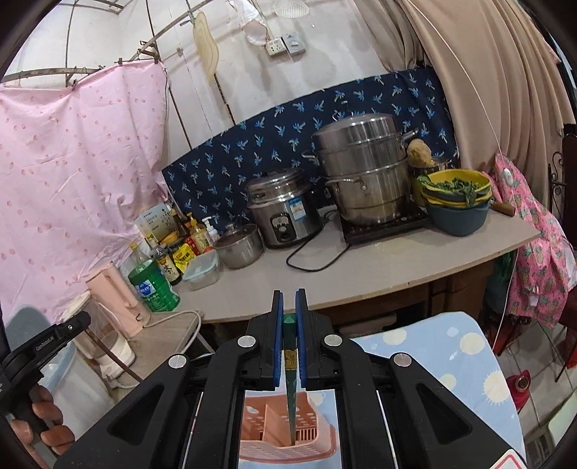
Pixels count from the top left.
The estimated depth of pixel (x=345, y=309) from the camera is 24.0 in.
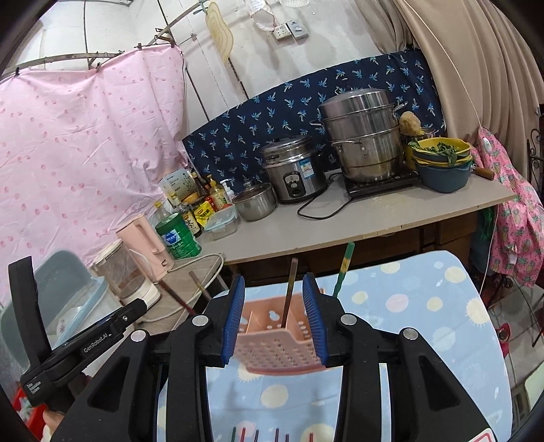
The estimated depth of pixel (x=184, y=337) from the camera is 2.6 in.
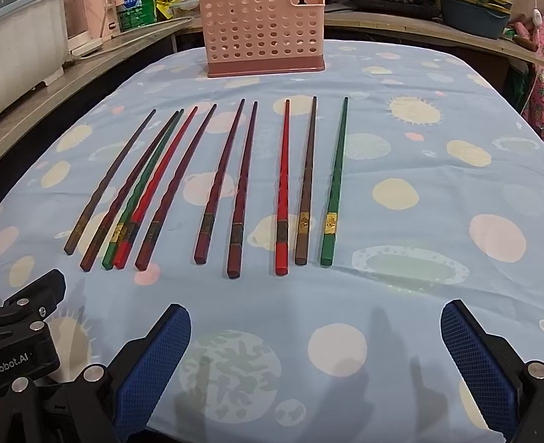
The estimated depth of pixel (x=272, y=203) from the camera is 8.9 in.
